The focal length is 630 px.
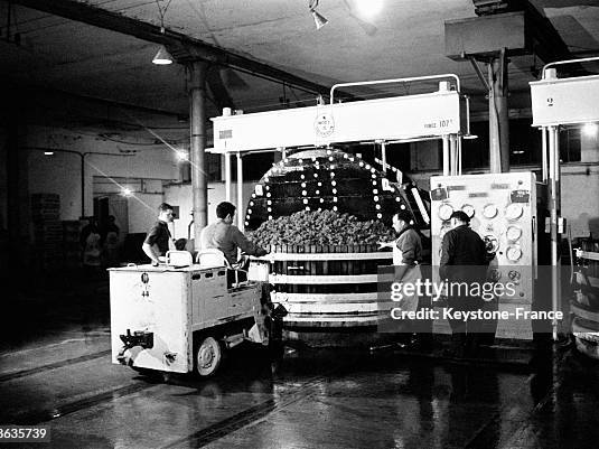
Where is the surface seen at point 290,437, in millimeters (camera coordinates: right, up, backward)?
(-74, -1775, -5226)

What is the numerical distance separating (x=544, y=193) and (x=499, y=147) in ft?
3.70

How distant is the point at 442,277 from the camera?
25.9ft

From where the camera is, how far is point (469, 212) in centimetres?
866

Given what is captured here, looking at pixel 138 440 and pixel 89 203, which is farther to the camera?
pixel 89 203

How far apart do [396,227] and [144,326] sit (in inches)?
148

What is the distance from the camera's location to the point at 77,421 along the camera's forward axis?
5856 millimetres

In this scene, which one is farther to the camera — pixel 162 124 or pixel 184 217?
pixel 162 124

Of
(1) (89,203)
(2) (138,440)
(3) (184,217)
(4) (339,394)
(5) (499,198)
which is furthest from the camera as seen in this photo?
(1) (89,203)

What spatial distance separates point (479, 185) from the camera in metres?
8.62

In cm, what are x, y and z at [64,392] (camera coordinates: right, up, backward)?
(-257, -184, -692)

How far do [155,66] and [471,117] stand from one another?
11.5 meters

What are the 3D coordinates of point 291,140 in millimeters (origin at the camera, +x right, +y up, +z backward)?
(-123, 1326, -9889)

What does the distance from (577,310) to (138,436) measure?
19.0 ft

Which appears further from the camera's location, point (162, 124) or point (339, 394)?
point (162, 124)

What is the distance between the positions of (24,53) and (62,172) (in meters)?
9.03

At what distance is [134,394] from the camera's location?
265 inches

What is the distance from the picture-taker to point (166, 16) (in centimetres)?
1168

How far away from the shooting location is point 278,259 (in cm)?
903

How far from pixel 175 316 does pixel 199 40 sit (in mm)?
8252

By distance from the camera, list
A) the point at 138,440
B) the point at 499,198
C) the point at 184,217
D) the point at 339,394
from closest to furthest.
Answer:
1. the point at 138,440
2. the point at 339,394
3. the point at 499,198
4. the point at 184,217

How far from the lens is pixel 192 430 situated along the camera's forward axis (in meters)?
5.49

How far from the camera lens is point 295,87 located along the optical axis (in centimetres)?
1809
